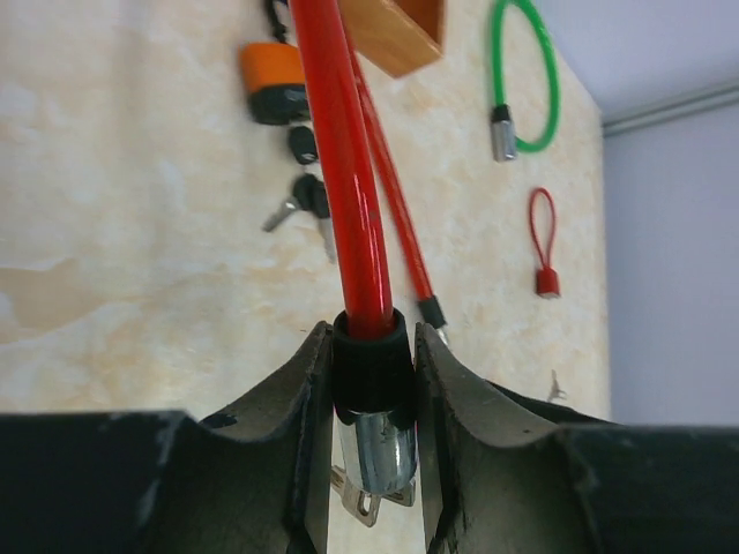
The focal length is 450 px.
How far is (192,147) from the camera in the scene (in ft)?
0.779

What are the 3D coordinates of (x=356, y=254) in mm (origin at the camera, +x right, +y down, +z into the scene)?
(-5, -6, 111)

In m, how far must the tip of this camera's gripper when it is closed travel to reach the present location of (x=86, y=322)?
0.136

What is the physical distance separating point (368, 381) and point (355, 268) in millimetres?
32

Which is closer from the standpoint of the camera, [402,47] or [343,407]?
[343,407]

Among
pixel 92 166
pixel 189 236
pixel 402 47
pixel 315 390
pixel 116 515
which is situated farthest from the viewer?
pixel 402 47

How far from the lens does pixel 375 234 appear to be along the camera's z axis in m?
0.111

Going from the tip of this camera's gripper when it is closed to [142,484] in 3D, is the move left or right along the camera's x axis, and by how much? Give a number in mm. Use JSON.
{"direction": "left", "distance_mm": 17}

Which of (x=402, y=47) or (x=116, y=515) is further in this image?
(x=402, y=47)

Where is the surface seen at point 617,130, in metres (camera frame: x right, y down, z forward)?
(0.454, -0.276, 0.840)

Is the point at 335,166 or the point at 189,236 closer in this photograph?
the point at 335,166

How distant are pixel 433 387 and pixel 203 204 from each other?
18.9cm

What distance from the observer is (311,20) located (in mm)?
100

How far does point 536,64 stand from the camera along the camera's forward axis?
0.605 metres

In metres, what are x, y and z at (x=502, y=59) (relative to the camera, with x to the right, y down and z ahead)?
(0.150, -0.257, 0.528)

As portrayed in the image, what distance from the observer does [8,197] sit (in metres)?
0.179

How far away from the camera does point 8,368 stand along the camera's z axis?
0.175 meters

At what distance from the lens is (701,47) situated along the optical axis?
2.152ft

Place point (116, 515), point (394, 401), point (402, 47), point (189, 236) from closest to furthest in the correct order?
point (116, 515) < point (394, 401) < point (189, 236) < point (402, 47)

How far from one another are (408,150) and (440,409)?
0.323 metres

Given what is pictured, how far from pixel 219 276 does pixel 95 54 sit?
118mm

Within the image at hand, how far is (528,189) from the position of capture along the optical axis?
55.2cm

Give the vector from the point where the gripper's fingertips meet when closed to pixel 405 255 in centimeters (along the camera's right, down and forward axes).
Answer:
(2.3, -3.7, 21.4)

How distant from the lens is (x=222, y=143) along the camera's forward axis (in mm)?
251

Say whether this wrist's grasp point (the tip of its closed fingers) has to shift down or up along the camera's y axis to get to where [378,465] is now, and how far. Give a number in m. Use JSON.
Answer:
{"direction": "down", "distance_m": 0.037}

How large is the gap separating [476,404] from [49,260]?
19.0 cm
